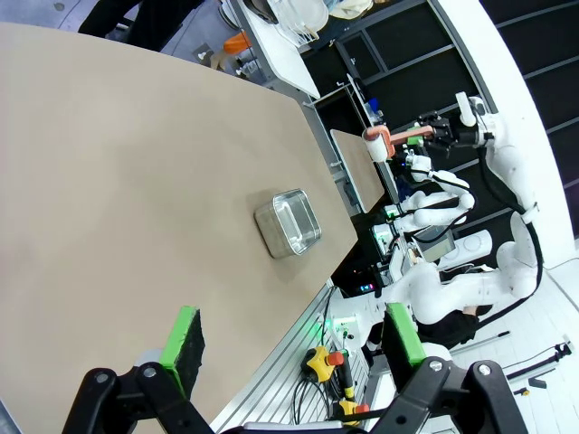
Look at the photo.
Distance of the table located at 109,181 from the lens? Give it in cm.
Estimated at 37 cm.

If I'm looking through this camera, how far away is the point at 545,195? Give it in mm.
It's roughly 3285 mm from the lens.

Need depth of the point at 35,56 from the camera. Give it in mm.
Maybe 298 mm.

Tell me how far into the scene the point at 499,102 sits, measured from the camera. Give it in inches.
Depth: 128 in.

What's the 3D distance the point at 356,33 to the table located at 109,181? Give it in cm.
Just about 421 cm.

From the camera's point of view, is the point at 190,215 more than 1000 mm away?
No

